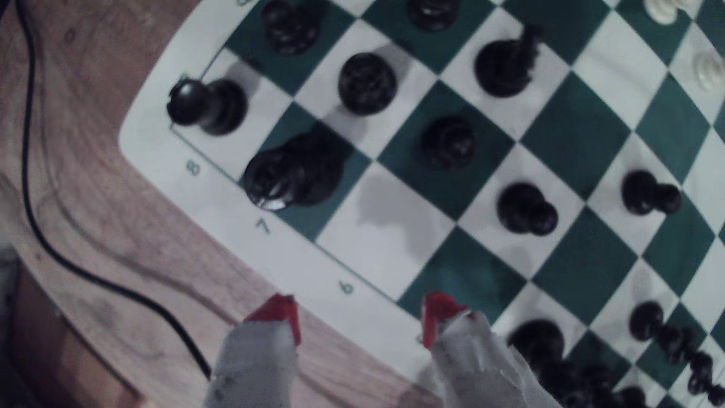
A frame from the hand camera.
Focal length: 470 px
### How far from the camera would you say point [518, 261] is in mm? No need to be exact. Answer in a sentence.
I'd say 168 millimeters.

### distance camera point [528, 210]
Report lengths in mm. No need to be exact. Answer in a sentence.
I'd say 141 millimeters.

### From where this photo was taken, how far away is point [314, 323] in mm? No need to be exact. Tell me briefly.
175 millimeters, roughly.

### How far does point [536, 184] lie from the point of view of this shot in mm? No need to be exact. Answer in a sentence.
It's 164 millimeters away.

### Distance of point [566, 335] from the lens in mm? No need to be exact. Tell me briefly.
172 millimeters from the camera.

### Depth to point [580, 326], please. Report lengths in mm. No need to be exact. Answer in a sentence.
It's roughly 171 millimeters from the lens.

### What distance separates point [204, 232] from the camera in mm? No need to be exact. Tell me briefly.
About 172 millimeters from the camera.

